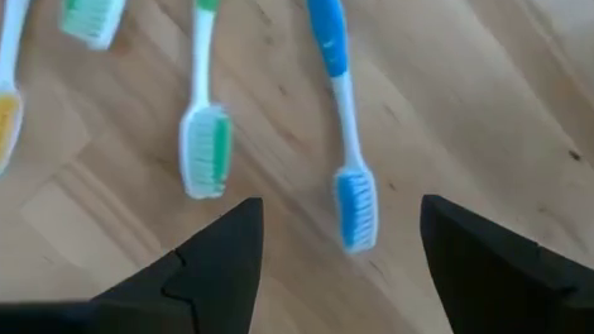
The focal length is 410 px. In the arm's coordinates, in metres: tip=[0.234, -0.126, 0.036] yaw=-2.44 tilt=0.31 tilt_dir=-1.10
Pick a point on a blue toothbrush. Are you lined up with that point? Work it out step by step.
Blue toothbrush: pixel (329, 63)
Going straight down, the gripper lands at: (331, 185)
Offset right in the image ≈ -0.001 m
Offset up in the image ≈ 0.043 m
Image right, in the arm's axes = (cos(yaw), sin(yaw)) = (cos(-2.44), sin(-2.44)) = (-0.764, -0.645)
Image up, in the arm's axes = (-sin(yaw), cos(yaw)) = (0.645, -0.764)
Move = offset right × image right + offset up × image up = -0.001 × (-0.764, -0.645) + 0.043 × (0.645, -0.764) = (0.028, -0.032) m
Target = tip + move = (0.234, -0.126) + (0.028, -0.032) = (0.262, -0.158) m
Length of the move = √(0.028² + (-0.032)²) = 0.043 m
Lined up (within 0.02 m)? 0.043 ≥ 0.02, so no
